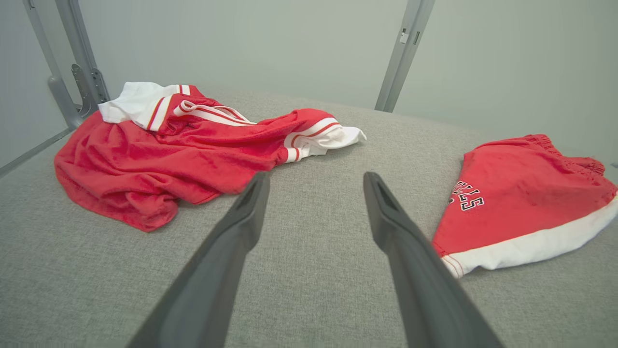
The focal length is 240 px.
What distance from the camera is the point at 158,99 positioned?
0.931ft

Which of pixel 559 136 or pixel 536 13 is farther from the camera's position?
pixel 559 136

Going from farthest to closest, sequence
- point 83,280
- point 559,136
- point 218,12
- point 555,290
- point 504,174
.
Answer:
point 559,136, point 218,12, point 504,174, point 555,290, point 83,280

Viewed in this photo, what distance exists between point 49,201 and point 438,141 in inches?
18.79

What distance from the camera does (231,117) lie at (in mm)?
298

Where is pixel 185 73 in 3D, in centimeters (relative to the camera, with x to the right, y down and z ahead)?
(-37.4, -28.4, 70.6)

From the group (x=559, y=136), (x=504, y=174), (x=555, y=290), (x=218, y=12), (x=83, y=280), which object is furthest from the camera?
(x=559, y=136)

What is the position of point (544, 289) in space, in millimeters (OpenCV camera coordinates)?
(211, 111, 201)

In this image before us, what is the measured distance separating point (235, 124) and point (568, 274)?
1.252 feet

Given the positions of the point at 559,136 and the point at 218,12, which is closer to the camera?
the point at 218,12

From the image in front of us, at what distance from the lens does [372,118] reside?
414 mm

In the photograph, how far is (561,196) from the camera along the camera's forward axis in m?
0.25

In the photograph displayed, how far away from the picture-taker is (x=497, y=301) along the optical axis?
0.19 m

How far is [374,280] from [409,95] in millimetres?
720

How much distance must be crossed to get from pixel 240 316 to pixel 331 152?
0.668 feet

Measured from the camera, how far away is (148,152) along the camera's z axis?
231mm

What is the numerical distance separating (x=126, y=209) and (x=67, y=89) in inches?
30.27

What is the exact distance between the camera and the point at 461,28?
639 mm

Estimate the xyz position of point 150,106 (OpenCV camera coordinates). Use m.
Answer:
(-0.189, -0.073, 0.278)

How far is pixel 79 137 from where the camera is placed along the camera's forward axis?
245 mm

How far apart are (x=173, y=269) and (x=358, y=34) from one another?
2.265ft

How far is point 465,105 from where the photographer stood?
0.79m

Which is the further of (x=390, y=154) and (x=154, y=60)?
(x=154, y=60)
